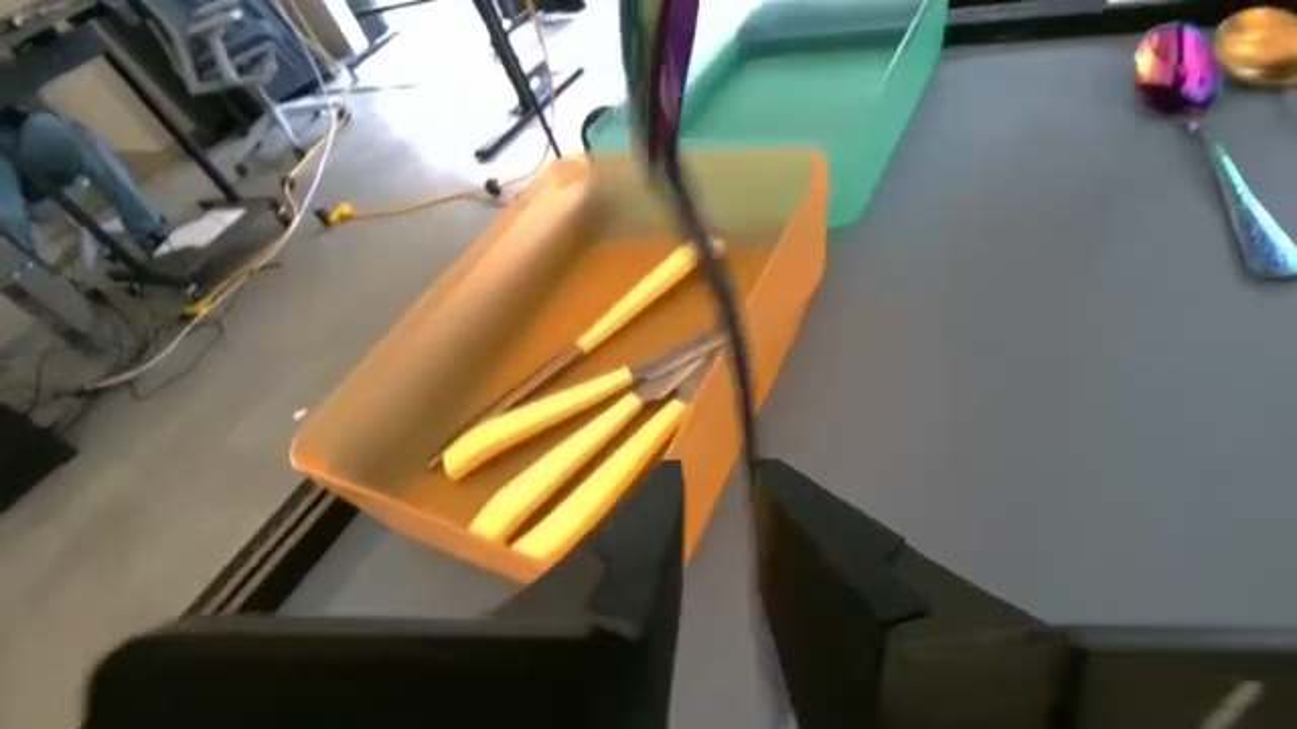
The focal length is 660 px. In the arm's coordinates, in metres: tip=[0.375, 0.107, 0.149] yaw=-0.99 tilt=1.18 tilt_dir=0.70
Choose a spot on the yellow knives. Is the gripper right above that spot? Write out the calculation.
Yellow knives: pixel (552, 414)
Where the gripper would land: below the image
Error right in the image: about -0.107 m
Error up in the image: about 0.170 m
Image right, in the arm's axes = (cos(yaw), sin(yaw)) = (cos(-0.99), sin(-0.99)) = (0.549, -0.836)
Image up, in the arm's axes = (-sin(yaw), cos(yaw)) = (0.836, 0.549)
Move = error right * image right + error up * image up = -0.107 * (0.549, -0.836) + 0.170 * (0.836, 0.549) = (0.083, 0.183) m
New position = tip + move = (0.375, 0.107) + (0.083, 0.183) = (0.458, 0.290) m
Length of the move = sqrt(0.083^2 + 0.183^2) = 0.201 m
Lined up (within 0.02 m)? 0.201 >= 0.02, so no
